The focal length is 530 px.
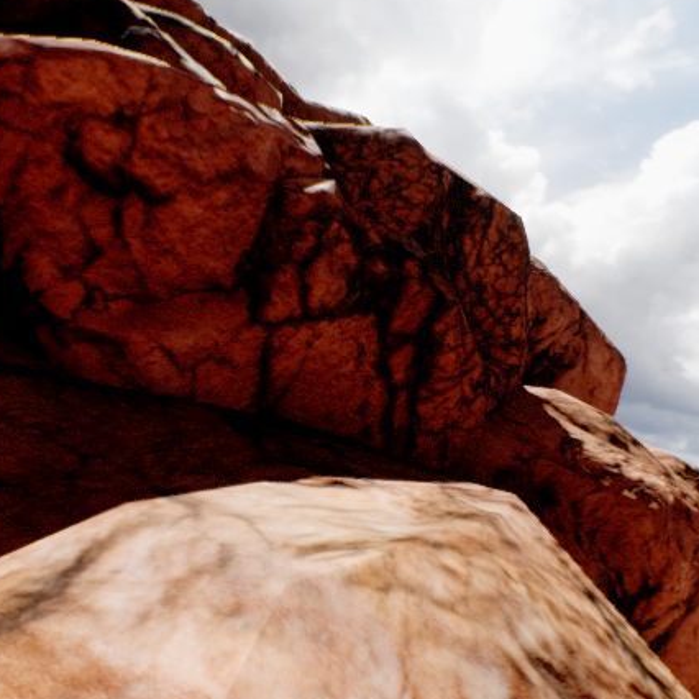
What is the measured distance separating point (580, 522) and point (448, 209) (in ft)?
29.7

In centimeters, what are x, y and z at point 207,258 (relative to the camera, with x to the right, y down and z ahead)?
(-267, -168, 1003)

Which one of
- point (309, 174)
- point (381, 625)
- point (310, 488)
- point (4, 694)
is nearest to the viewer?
point (4, 694)

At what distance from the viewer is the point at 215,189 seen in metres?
9.97

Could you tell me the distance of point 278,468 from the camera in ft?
22.7

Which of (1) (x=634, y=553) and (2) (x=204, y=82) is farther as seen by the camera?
(1) (x=634, y=553)

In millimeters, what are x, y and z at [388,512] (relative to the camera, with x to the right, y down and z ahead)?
(404, 1716, 5368)

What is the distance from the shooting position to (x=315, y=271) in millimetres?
10761

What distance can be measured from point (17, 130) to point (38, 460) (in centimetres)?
559

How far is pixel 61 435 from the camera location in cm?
648

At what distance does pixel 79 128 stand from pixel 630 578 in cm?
1596

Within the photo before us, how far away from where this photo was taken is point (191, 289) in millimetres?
9867

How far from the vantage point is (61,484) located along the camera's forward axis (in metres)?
5.30

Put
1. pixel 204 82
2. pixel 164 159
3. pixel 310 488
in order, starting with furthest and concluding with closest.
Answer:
pixel 204 82 > pixel 164 159 > pixel 310 488

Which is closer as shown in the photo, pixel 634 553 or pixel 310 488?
pixel 310 488

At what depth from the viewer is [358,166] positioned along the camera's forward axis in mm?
12893

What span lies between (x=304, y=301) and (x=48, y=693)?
837cm

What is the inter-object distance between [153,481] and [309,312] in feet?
18.0

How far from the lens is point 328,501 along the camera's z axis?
559 centimetres

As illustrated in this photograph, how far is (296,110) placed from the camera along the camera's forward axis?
27316 millimetres

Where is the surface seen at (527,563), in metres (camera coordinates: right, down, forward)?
(1.77, 2.13, 5.06)

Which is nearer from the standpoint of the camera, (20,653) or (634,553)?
(20,653)

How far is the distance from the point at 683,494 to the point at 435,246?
13.1 metres
